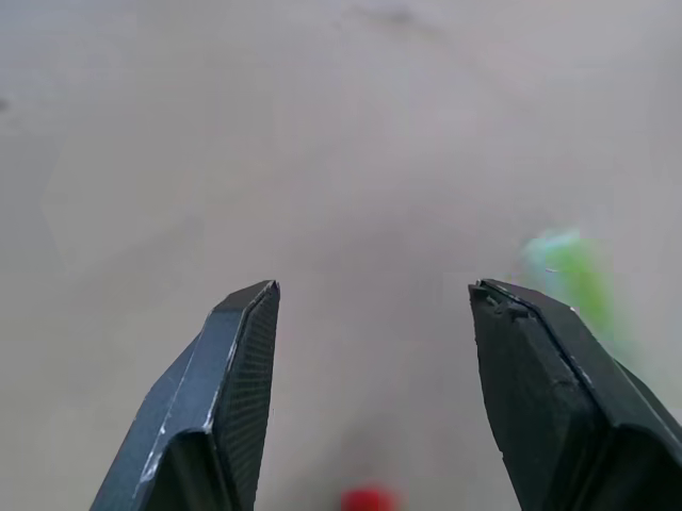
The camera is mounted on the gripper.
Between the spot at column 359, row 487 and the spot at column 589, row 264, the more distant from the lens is the spot at column 589, row 264.
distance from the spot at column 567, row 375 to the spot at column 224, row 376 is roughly 0.05 m
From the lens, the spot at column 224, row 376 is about 0.06 m away.
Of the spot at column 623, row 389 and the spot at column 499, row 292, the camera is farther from the spot at column 499, row 292.
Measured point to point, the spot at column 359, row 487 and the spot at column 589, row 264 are 0.14 m apart.
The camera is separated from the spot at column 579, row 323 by 0.07 m.
